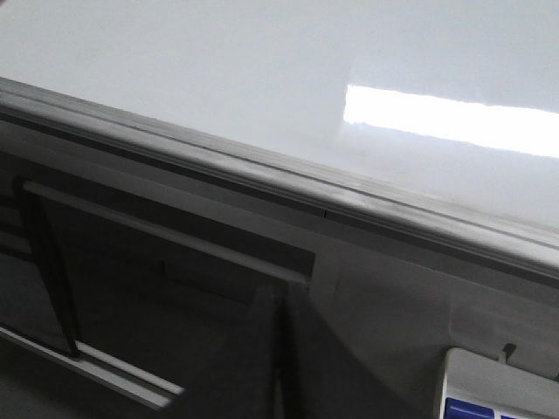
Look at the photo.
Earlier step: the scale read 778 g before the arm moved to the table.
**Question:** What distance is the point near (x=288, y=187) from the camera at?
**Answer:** About 23 centimeters

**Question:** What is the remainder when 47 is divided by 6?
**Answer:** 5

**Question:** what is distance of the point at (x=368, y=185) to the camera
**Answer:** About 23 centimeters

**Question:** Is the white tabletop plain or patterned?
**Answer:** Plain

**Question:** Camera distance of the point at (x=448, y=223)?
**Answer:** About 22 centimeters

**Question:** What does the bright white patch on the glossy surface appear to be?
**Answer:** A reflection of light

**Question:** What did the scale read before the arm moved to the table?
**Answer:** The scale read 778 g.

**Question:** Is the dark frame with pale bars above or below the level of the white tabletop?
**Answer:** Below it

